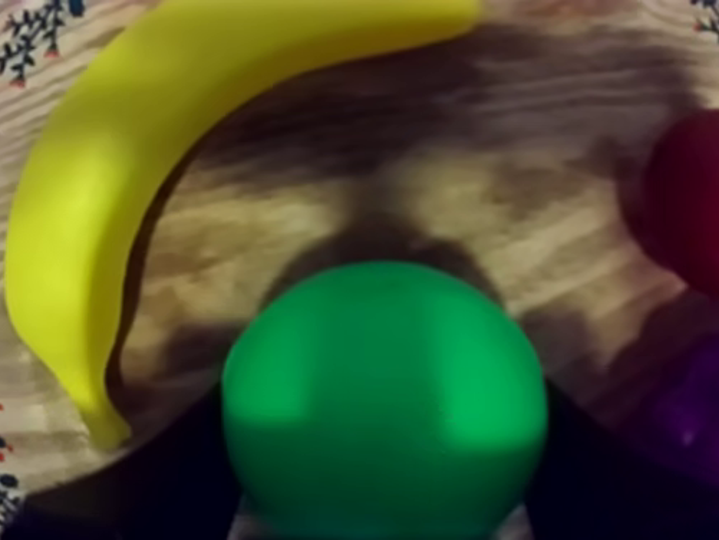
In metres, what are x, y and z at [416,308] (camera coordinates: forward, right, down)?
(0.098, 0.010, 0.007)

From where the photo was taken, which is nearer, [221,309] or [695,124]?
[695,124]

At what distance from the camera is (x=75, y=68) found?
0.446 feet

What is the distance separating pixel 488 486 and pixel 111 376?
10.9cm

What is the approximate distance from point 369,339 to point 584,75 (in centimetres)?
10.0

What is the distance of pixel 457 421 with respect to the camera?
91mm

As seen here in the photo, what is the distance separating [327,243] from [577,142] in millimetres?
73

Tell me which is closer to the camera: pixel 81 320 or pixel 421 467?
pixel 421 467

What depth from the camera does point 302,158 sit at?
0.141 metres

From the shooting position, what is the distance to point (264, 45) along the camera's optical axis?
0.380 feet

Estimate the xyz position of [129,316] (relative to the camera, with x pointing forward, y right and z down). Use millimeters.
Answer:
(145, -64, 13)

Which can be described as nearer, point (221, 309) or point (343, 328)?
point (343, 328)

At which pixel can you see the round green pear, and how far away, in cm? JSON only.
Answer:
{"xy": [383, 397], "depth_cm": 9.2}

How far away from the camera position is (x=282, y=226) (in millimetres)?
143

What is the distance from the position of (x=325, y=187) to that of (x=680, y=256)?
0.296 feet

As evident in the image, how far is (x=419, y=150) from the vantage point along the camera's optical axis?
5.57 inches

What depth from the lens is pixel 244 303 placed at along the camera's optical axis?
145mm

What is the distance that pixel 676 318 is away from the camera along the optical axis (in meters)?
0.143
